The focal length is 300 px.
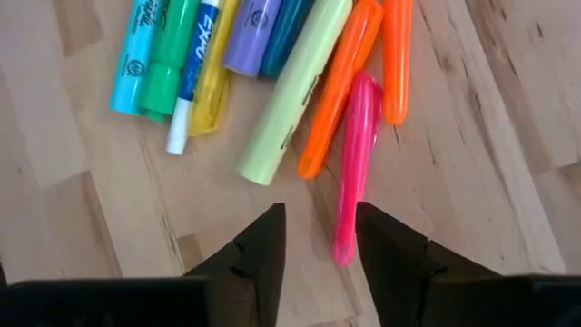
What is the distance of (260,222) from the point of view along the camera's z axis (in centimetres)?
8.7

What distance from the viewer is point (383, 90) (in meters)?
0.134

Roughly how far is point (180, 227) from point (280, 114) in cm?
9.0

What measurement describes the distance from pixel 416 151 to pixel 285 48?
0.259 feet

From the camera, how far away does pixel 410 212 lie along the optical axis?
0.138 metres

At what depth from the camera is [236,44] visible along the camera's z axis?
0.142 metres

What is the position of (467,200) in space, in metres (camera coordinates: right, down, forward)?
(0.077, 0.016, 0.132)

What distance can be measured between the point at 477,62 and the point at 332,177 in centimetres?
8.3

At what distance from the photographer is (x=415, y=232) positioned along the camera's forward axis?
0.260ft

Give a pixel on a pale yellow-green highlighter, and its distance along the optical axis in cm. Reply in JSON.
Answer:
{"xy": [292, 91], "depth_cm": 13.6}

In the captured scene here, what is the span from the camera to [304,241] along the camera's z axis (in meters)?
0.151

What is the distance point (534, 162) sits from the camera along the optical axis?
12.5 centimetres

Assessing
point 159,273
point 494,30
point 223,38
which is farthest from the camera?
point 159,273

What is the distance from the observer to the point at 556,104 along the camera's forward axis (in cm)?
12.3

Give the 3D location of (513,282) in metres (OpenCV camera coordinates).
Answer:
(0.029, 0.016, 0.038)

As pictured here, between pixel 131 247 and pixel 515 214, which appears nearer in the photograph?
pixel 515 214

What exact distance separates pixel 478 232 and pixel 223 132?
5.27 inches

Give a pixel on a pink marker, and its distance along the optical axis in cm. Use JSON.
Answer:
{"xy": [353, 163], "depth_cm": 13.5}

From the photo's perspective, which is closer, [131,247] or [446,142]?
[446,142]
